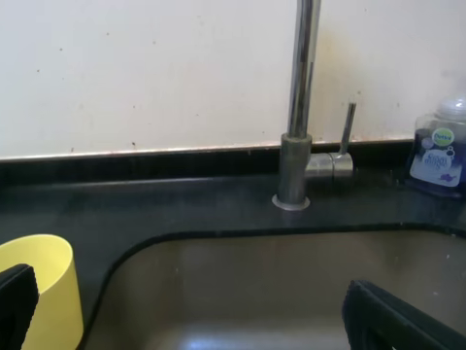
Moving the faucet at <300, 97> over to the yellow cup at <57, 307> requires a horizontal shift in the frame to the left.
Toward the soap bottle at <449, 150>, the faucet at <300, 97> needs a camera-frame move of 0.17 m right, 0.06 m down and 0.00 m back.
Pushing the yellow cup at <57, 307> to the soap bottle at <449, 150> moves it, in depth from the camera, farther
